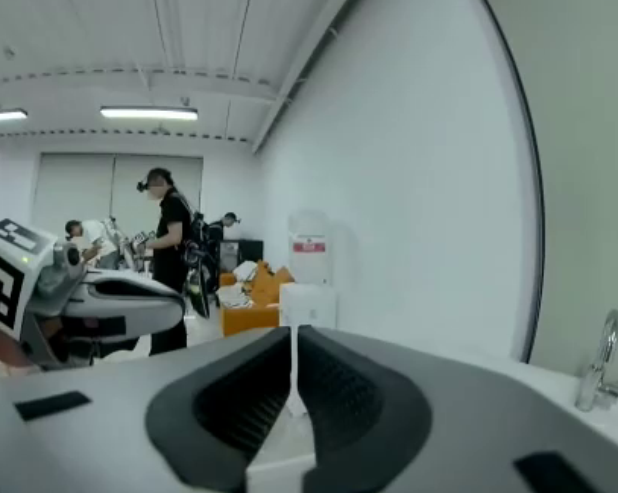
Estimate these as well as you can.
Query: Is point (404,272) less than 1.7m out from the lens? (yes/no)
Result: Yes
Query: Depth to point (310,176), please. Give it in m. Round it.
Result: Roughly 1.9m
Query: camera to point (316,257) distance pls
Give it in m. Round it.
Result: Roughly 1.4m
Query: how far between point (310,176) and point (199,138)
Give it in m. Round it.
Result: Roughly 3.1m
Query: Is the camera closer to point (204,40) than to point (278,235)? (yes/no)
Result: Yes
Query: the depth at point (290,96) in m? Round it.
Result: Roughly 2.4m
